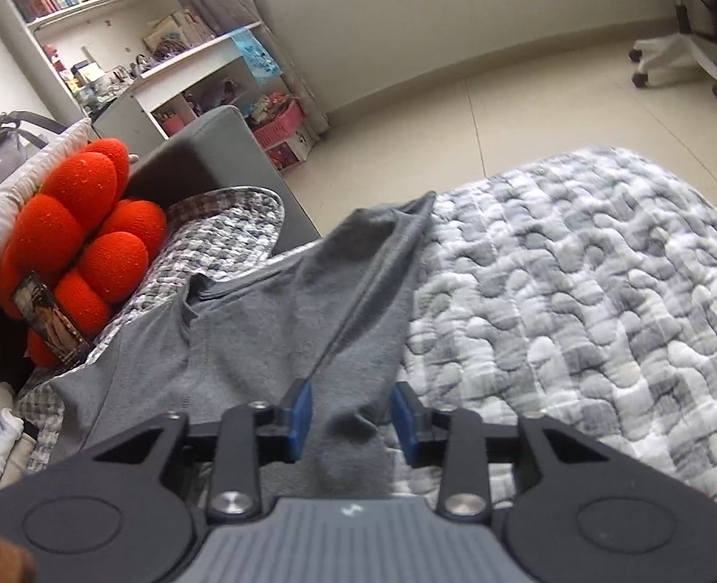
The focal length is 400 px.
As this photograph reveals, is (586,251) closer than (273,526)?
No

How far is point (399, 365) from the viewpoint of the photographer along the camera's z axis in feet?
0.670

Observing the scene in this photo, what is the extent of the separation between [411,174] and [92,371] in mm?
1127

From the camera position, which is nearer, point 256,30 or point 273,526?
point 273,526

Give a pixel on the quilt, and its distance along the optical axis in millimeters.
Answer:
(586, 286), 180 millimeters

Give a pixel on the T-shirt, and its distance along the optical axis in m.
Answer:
(292, 312), 0.256 m

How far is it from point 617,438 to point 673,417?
27 millimetres

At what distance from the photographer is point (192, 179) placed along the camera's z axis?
2.092ft

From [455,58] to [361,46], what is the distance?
1.546 ft

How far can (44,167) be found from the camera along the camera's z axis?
520 mm

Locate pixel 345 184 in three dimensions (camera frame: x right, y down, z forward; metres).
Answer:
(-0.048, -0.402, 1.453)

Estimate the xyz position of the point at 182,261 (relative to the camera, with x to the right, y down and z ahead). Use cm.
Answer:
(-26.0, -4.5, 54.8)

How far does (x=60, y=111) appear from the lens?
991 millimetres

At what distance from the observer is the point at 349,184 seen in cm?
143.3

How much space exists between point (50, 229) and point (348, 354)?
20.32 inches

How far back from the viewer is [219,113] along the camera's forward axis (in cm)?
66.0

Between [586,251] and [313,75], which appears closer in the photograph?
[586,251]

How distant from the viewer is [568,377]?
154mm

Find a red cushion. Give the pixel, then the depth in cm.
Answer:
(78, 237), 50.8 cm

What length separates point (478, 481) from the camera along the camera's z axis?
6.3 centimetres
